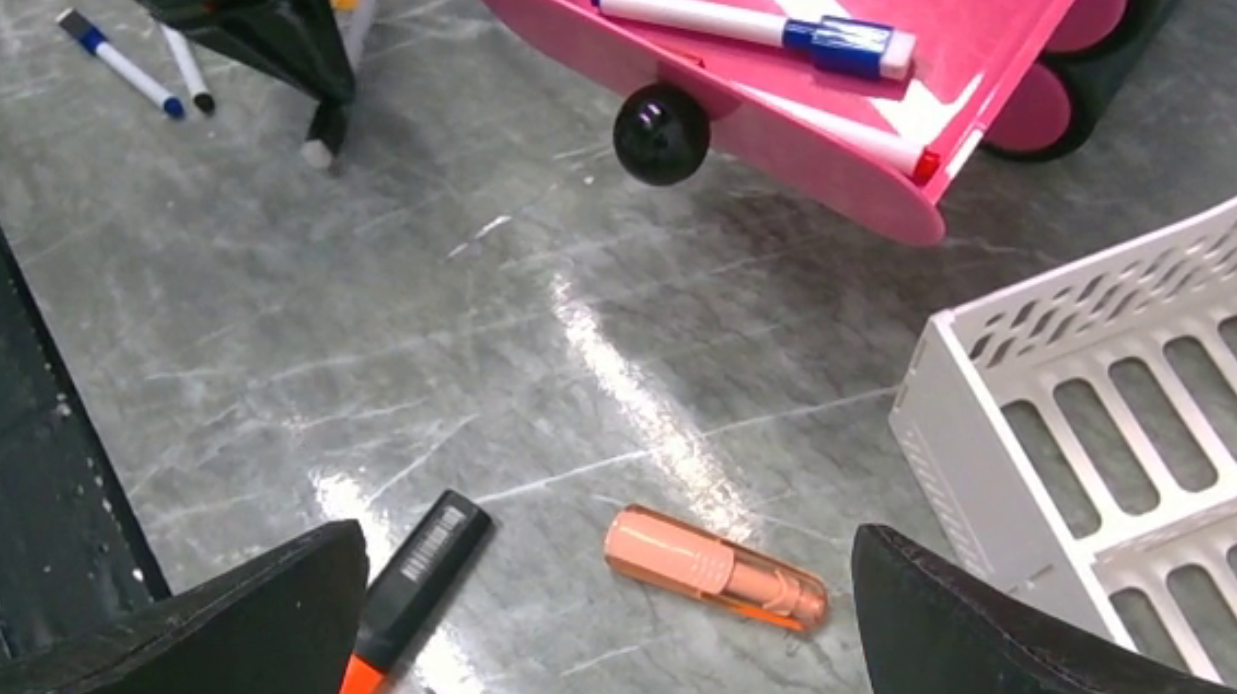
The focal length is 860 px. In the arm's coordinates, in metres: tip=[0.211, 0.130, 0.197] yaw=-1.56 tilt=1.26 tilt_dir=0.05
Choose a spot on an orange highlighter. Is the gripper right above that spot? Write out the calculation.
Orange highlighter: at (657, 550)
Where the gripper would land: (691, 671)
Gap right in the picture ~ -0.010 m
Gap up in the picture ~ 0.043 m
Picture right, in the arm's axes = (cos(yaw), sin(yaw)) = (cos(-1.56), sin(-1.56)) = (0.011, -1.000)
Picture up, in the arm's axes = (-sin(yaw), cos(yaw)) = (1.000, 0.011)
Move = gap right * picture right + gap up * picture up = -0.010 * (0.011, -1.000) + 0.043 * (1.000, 0.011) = (0.043, 0.010) m
Goal = tip + move = (0.211, 0.130) + (0.043, 0.010) = (0.254, 0.140) m
Length of the move = sqrt(0.043**2 + 0.010**2) = 0.044 m
Lined up (within 0.02 m)? 0.044 >= 0.02, so no
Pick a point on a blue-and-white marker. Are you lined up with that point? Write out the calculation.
Blue-and-white marker: at (844, 47)
Where the gripper would land: (691, 671)
Gap right in the picture ~ 0.062 m
Gap up in the picture ~ 0.172 m
Picture right, in the arm's axes = (cos(yaw), sin(yaw)) = (cos(-1.56), sin(-1.56)) = (0.011, -1.000)
Picture up, in the arm's axes = (-sin(yaw), cos(yaw)) = (1.000, 0.011)
Move = gap right * picture right + gap up * picture up = 0.062 * (0.011, -1.000) + 0.172 * (1.000, 0.011) = (0.173, -0.060) m
Goal = tip + move = (0.211, 0.130) + (0.173, -0.060) = (0.384, 0.070) m
Length of the move = sqrt(0.173**2 + (-0.060)**2) = 0.183 m
Lined up (within 0.02 m)? 0.183 >= 0.02, so no
